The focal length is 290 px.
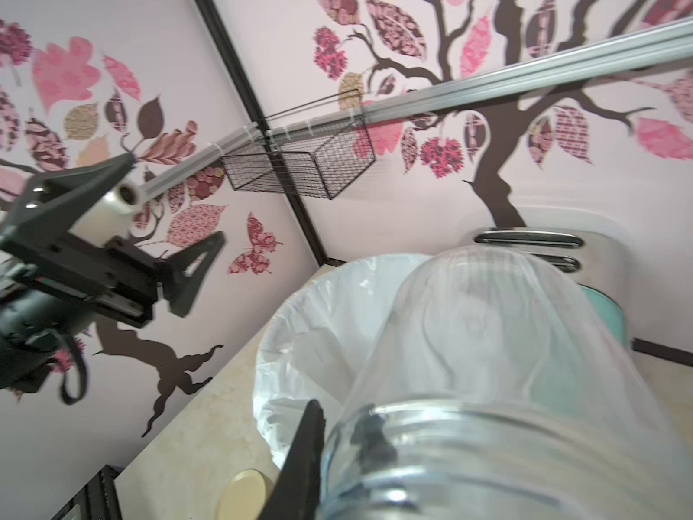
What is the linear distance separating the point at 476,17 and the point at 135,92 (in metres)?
0.651

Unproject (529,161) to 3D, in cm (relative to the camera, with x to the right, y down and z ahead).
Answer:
(30.2, -15.3, 48.2)

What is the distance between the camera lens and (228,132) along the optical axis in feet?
2.391

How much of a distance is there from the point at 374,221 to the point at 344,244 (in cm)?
16.5

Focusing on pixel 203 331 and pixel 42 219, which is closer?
pixel 42 219

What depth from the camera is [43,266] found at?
0.595ft

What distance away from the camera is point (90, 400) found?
0.633 meters

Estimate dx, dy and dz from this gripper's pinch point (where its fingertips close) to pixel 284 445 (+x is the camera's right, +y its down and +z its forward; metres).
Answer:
(-0.053, 0.100, 0.157)

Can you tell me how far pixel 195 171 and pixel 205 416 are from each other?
539mm

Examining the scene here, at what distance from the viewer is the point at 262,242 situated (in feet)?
2.794

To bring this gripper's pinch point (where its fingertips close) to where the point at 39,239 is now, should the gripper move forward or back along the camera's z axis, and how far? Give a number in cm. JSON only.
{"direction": "forward", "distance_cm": 7.9}

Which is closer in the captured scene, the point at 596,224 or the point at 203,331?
the point at 596,224

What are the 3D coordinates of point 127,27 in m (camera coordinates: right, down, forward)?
(-0.438, -0.435, 0.562)

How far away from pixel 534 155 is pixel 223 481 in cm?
76.6

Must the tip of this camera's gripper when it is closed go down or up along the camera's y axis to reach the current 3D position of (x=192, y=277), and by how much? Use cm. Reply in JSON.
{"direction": "up", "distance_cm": 3.2}

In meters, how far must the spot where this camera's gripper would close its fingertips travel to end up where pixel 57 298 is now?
0.230

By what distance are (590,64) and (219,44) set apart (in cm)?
72.6

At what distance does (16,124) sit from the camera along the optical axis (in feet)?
1.583

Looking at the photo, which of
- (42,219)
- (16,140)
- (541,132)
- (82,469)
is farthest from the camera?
(82,469)

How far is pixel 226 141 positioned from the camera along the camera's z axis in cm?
71.4

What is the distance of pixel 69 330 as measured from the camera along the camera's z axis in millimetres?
220

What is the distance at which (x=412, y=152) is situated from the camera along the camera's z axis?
1.959ft

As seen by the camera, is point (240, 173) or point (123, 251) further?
point (240, 173)

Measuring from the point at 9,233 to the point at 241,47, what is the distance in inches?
27.62

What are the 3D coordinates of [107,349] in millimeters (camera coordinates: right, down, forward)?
(-524, 181, 636)

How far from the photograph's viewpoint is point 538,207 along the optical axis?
1.687 ft

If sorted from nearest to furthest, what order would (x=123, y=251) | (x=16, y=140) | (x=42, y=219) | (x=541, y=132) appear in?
(x=42, y=219)
(x=123, y=251)
(x=541, y=132)
(x=16, y=140)
